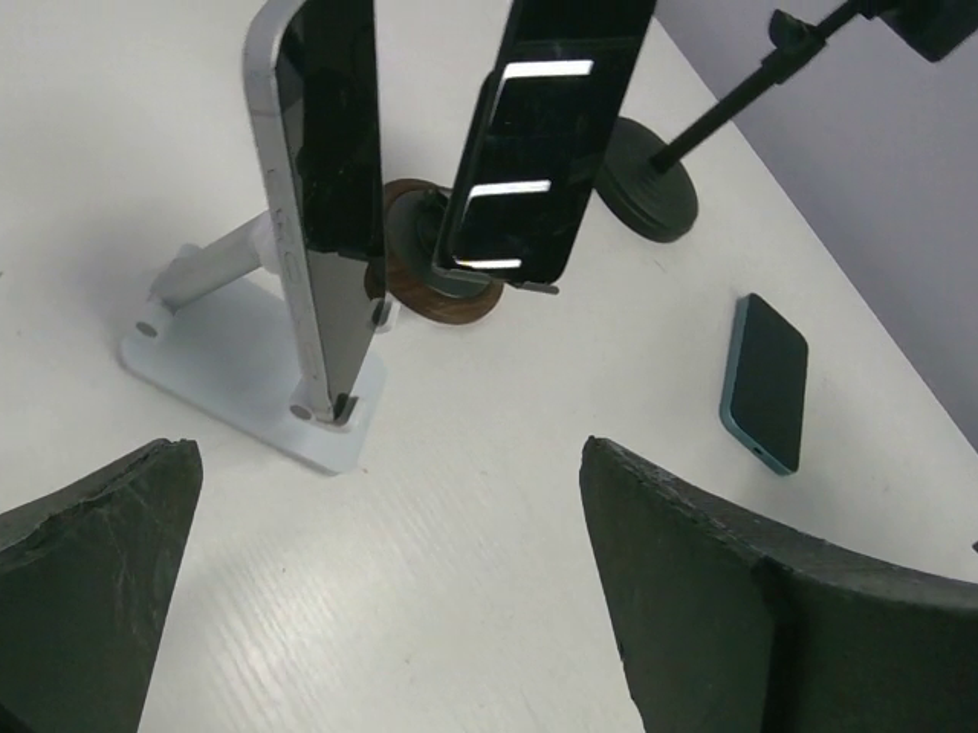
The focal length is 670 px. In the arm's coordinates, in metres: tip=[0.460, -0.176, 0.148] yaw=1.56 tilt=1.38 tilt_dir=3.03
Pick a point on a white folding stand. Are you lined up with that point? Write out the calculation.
White folding stand: pixel (210, 347)
Going straight down, the gripper lands at: (226, 560)
Gap right in the image ≈ -0.019 m
Gap up in the image ≈ 0.086 m
Image right, in the arm's axes = (cos(yaw), sin(yaw)) = (cos(1.56), sin(1.56)) = (0.011, 1.000)
Image up, in the arm's axes = (-sin(yaw), cos(yaw)) = (-1.000, 0.011)
Move = gap right * image right + gap up * image up = -0.019 * (0.011, 1.000) + 0.086 * (-1.000, 0.011) = (-0.086, -0.018) m
Goal = tip + move = (0.460, -0.176) + (-0.086, -0.018) = (0.374, -0.194) m
Distance to move = sqrt((-0.086)^2 + (-0.018)^2) = 0.088 m
Lined up (within 0.02 m)? 0.088 >= 0.02, so no
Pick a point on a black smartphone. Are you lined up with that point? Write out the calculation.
Black smartphone: pixel (557, 83)
Going straight down, the gripper lands at: (226, 560)
Gap right in the image ≈ 0.091 m
Gap up in the image ≈ 0.194 m
Image right, in the arm's axes = (cos(yaw), sin(yaw)) = (cos(1.56), sin(1.56)) = (0.011, 1.000)
Image up, in the arm's axes = (-sin(yaw), cos(yaw)) = (-1.000, 0.011)
Move = gap right * image right + gap up * image up = 0.091 * (0.011, 1.000) + 0.194 * (-1.000, 0.011) = (-0.193, 0.093) m
Goal = tip + move = (0.460, -0.176) + (-0.193, 0.093) = (0.267, -0.083) m
Distance to move = sqrt((-0.193)^2 + 0.093^2) = 0.214 m
Lined up (within 0.02 m)? 0.214 >= 0.02, so no
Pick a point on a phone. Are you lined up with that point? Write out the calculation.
Phone: pixel (763, 400)
Going straight down, the gripper lands at: (226, 560)
Gap right in the image ≈ 0.368 m
Gap up in the image ≈ 0.148 m
Image right, in the arm's axes = (cos(yaw), sin(yaw)) = (cos(1.56), sin(1.56)) = (0.011, 1.000)
Image up, in the arm's axes = (-sin(yaw), cos(yaw)) = (-1.000, 0.011)
Move = gap right * image right + gap up * image up = 0.368 * (0.011, 1.000) + 0.148 * (-1.000, 0.011) = (-0.144, 0.370) m
Goal = tip + move = (0.460, -0.176) + (-0.144, 0.370) = (0.316, 0.194) m
Distance to move = sqrt((-0.144)^2 + 0.370^2) = 0.397 m
Lined up (within 0.02 m)? 0.397 >= 0.02, so no
